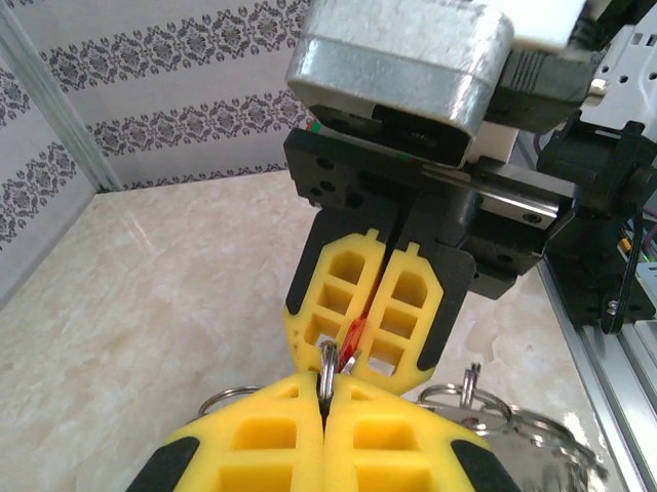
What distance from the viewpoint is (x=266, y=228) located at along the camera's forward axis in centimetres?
58.1

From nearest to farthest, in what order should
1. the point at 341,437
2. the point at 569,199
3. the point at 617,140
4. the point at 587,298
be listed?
the point at 341,437, the point at 569,199, the point at 617,140, the point at 587,298

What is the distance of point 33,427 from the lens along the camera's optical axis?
41.4cm

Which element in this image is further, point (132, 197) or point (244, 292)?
point (132, 197)

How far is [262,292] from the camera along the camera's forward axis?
0.489m

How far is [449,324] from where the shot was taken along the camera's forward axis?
126 millimetres

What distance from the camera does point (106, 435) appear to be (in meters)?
0.391

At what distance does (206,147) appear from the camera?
0.761 meters

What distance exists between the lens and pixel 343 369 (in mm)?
120

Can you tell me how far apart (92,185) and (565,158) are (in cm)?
82.0

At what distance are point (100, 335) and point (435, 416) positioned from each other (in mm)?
516

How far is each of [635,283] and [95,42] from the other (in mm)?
809

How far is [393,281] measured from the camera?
0.427ft

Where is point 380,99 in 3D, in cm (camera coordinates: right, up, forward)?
(1.2, 3.0, 8.0)

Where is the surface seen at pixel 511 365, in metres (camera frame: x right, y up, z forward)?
(0.170, -0.104, 0.359)

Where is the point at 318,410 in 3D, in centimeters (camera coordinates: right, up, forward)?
(-0.1, -3.0, 7.4)

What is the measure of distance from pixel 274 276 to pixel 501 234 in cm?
38.0

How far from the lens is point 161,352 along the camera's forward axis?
0.453m

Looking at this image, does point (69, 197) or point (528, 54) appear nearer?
point (528, 54)

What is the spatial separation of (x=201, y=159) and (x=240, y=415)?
76.9 centimetres

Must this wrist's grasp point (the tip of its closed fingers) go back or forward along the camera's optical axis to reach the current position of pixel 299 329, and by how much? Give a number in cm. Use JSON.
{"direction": "forward", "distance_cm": 4.1}

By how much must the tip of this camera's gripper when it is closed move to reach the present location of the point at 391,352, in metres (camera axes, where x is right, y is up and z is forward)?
(0.022, 0.001, 0.038)

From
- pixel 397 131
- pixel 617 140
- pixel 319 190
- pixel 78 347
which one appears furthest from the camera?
pixel 78 347

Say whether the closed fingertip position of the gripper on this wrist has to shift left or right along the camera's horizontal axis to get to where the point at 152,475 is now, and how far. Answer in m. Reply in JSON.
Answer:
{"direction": "left", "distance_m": 0.024}

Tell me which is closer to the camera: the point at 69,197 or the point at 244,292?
the point at 244,292

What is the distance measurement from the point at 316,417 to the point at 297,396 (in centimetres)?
1.1

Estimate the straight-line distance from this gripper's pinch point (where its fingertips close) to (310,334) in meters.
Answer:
0.045
